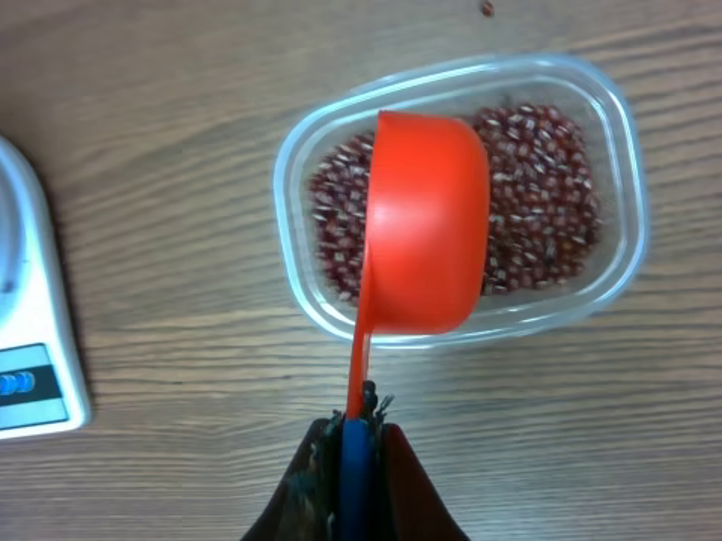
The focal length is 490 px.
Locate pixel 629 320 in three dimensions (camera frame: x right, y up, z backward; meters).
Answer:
(0.149, -0.028, -0.267)

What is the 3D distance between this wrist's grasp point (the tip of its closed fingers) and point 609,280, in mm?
153

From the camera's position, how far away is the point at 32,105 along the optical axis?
334 millimetres

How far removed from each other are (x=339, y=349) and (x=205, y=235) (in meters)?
0.112

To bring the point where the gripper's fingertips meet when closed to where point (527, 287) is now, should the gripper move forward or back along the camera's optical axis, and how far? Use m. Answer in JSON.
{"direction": "forward", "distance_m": 0.140}

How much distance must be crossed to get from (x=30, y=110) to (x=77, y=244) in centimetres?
9.7

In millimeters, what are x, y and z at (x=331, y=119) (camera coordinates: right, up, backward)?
(-13, 69, -222)

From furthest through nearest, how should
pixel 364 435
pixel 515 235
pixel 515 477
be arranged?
pixel 515 477 → pixel 515 235 → pixel 364 435

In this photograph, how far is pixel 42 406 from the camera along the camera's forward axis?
32.6 centimetres

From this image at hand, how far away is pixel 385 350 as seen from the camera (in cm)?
29.6

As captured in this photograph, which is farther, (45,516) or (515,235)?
(45,516)

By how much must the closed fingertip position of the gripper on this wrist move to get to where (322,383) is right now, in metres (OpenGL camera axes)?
(-0.025, -0.036, -0.209)

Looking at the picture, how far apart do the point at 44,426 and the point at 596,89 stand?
381 millimetres

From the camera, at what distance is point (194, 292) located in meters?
0.318

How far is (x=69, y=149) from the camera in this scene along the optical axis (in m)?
0.330

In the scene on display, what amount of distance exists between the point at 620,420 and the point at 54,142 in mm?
397

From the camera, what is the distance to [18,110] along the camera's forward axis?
0.336 metres

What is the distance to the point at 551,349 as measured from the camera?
0.276m

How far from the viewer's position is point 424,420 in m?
0.293

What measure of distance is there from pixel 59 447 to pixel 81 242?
146 millimetres

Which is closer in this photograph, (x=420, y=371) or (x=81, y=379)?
(x=420, y=371)

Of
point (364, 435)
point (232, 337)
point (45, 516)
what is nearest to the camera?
point (364, 435)

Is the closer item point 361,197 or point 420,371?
point 361,197

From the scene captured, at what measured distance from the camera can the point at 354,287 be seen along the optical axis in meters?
0.248

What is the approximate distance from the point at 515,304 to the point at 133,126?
0.263m

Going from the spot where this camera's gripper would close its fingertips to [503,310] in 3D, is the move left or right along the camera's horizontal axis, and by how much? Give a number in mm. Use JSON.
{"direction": "right", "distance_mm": 62}

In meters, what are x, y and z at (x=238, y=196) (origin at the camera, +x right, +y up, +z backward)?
(-0.077, 0.047, -0.308)
